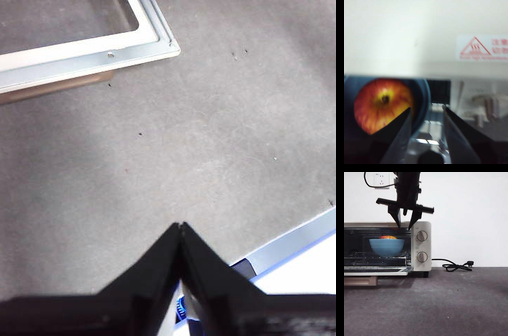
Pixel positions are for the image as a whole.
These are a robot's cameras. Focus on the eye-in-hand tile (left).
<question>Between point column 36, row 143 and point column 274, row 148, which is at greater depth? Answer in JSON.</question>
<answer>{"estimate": "point column 274, row 148"}</answer>
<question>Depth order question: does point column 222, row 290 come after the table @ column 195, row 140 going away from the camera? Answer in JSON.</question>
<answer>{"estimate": false}</answer>
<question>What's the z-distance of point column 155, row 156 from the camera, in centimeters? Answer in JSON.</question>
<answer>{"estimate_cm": 37.8}</answer>
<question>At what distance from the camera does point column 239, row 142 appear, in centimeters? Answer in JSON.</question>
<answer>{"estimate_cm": 41.4}</answer>
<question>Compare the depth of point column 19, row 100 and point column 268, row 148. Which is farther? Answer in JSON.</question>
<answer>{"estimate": "point column 268, row 148"}</answer>
